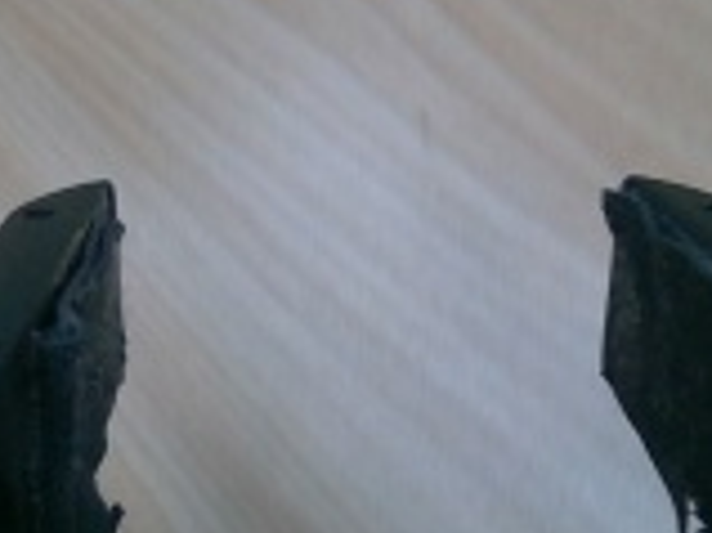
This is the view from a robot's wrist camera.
(1) In terms of distance from the camera, does the point at (11,356) exceed the point at (55,91)?
Solution: no
(2) What's the as-the-crow-flies distance from the point at (651,508) to the point at (11,356), in inches?
Solution: About 5.0 inches.
(3) Distance of the point at (235,235) from the lens, in inches?
Solution: Approximately 6.9 inches.
(4) depth from camera for the point at (284,159)
(in inches)
Solution: I'd say 7.2 inches.
(5) Tell me the distance from the camera to the point at (651,508). (in inches)
Solution: Roughly 6.6 inches.
(6) What's the range from the camera to the point at (602,38), in inches?
Solution: Roughly 8.2 inches.
